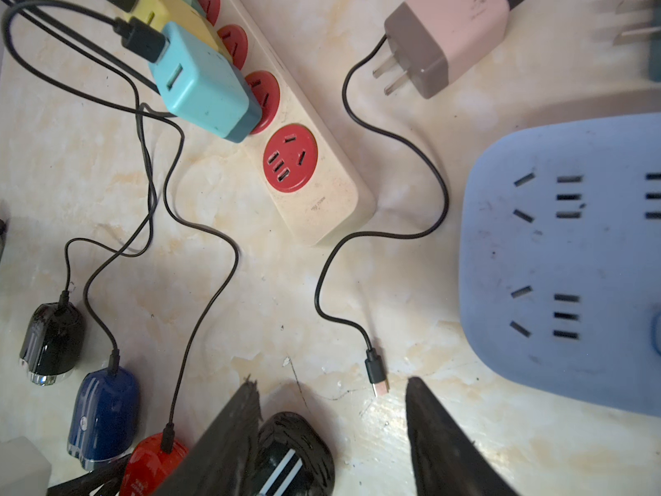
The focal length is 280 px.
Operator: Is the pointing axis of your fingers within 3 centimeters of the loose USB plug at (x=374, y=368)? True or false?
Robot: false
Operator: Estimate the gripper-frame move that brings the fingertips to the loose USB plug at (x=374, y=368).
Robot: 2.3 centimeters right, 4.3 centimeters down, 4.7 centimeters forward
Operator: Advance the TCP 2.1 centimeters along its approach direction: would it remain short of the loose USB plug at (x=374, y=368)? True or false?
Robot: true
